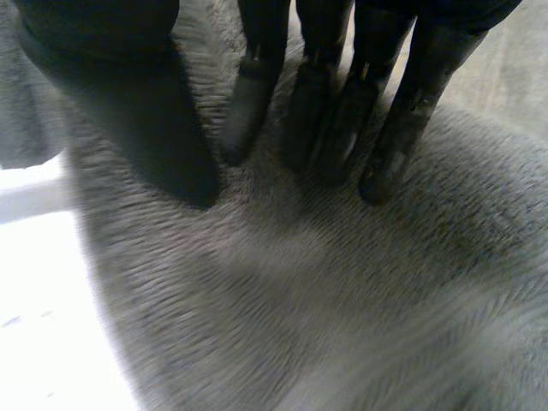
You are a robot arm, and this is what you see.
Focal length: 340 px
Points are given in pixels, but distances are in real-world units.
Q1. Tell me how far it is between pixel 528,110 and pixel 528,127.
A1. Approx. 2.6 cm

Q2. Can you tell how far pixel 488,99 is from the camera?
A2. Approx. 57.1 cm

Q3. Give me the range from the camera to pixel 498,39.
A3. Approx. 54.0 cm

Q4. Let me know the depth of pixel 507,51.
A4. Approx. 53.7 cm

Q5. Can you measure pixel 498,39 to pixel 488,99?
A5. Approx. 9.3 cm

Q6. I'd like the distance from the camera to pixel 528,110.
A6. Approx. 53.9 cm

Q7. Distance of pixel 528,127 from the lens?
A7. Approx. 54.4 cm

